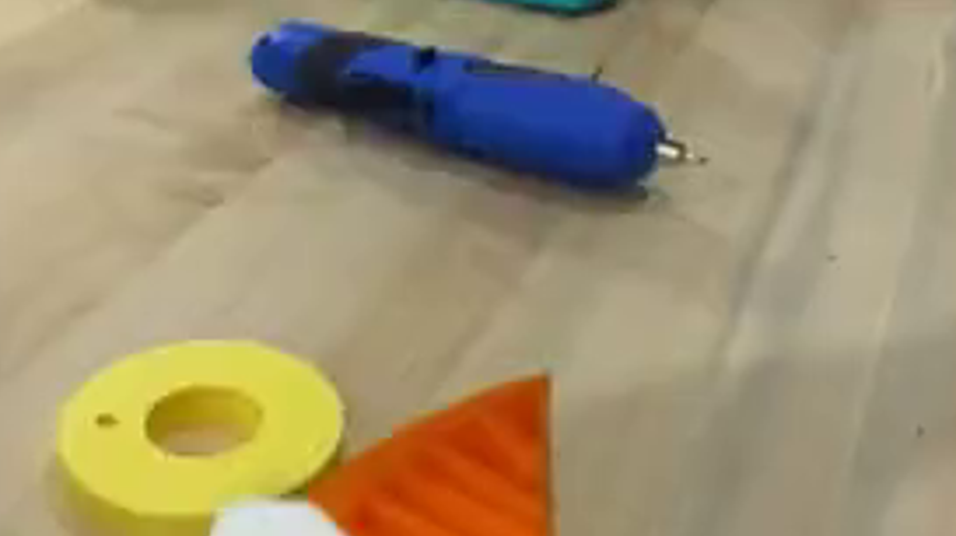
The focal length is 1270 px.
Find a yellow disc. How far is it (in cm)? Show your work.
Pixel: (197, 432)
Opposite edges: (75, 503), (311, 364)
Span in the image = √((311 - 75)² + (503 - 364)²) = 274 px
True span ≈ 9.0 cm
Distance from the camera = focal length × true span / span in the image = 1270 × 9.0 / 274 = 41.7 cm
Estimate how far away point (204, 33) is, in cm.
70.4
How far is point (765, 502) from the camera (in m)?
0.426
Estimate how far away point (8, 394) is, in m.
0.438
